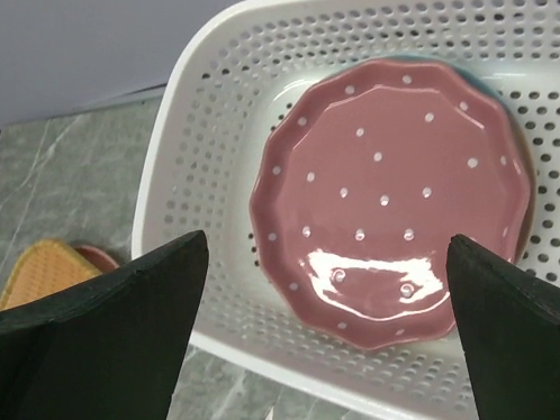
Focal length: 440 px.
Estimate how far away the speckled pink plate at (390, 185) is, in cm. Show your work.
Actual span ~ 19.1 cm
Opposite edges: (298, 315), (478, 90)
Apparent span = sqrt((478 - 298)**2 + (315 - 90)**2) = 288 px
Distance = focal length * actual span / apparent span = 440 * 19.1 / 288 = 29.2 cm
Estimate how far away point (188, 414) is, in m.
0.38
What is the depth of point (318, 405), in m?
0.33
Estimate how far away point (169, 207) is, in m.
0.34
